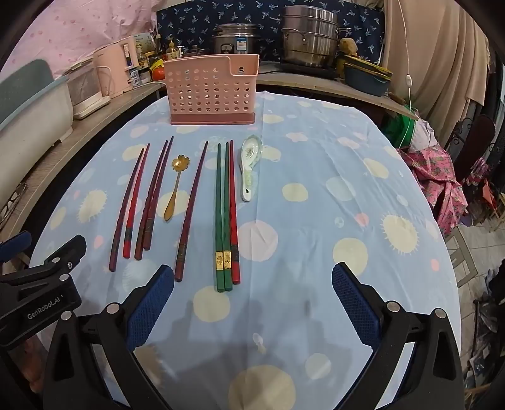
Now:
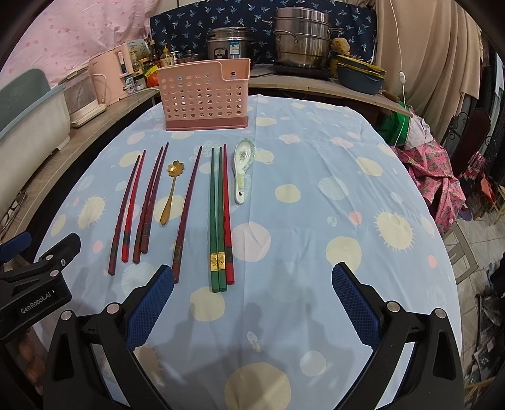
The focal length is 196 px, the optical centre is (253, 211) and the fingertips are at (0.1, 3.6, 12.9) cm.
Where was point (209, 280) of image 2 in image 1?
[214, 279]
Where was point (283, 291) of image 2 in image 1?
[288, 291]
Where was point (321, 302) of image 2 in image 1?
[322, 302]
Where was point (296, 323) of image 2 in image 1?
[298, 323]
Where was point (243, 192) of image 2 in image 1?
[250, 189]
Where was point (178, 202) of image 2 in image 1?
[182, 198]
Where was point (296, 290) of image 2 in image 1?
[300, 291]
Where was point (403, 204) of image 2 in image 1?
[409, 207]
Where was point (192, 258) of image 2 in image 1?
[196, 256]
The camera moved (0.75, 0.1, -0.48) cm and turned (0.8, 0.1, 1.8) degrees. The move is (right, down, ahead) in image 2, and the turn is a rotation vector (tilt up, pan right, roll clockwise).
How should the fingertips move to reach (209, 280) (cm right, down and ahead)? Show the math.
Match in image 1: (214, 279)
Lens distortion: small
With the camera's turn undone = (214, 279) rotated by (-0.8, -0.1, -1.8) degrees = (216, 283)
Shift in x = 216 - 209 = 7 px, too small to triangulate
Depth ≈ 17.9 cm
Right of the camera ≈ -4.4 cm
Down from the camera ≈ 6.6 cm
From the fingertips = (right, down, depth) - fingertips = (-4.4, 6.6, 17.9) - (0.1, 3.6, 12.9) = (-4.5, 3.0, 5.0) cm
Between the fingers? no
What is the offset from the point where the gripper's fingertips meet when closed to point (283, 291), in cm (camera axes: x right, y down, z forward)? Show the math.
Match in image 1: (288, 291)
Lens distortion: small
With the camera's turn undone = (288, 291) rotated by (-0.8, -0.1, -1.8) degrees = (290, 293)
Shift in x = 290 - 283 = 7 px, too small to triangulate
Depth ≈ 17.1 cm
Right of the camera ≈ 2.8 cm
Down from the camera ≈ 7.4 cm
From the fingertips = (right, down, depth) - fingertips = (2.8, 7.4, 17.1) - (0.1, 3.6, 12.9) = (2.7, 3.8, 4.2) cm
Between the fingers? no
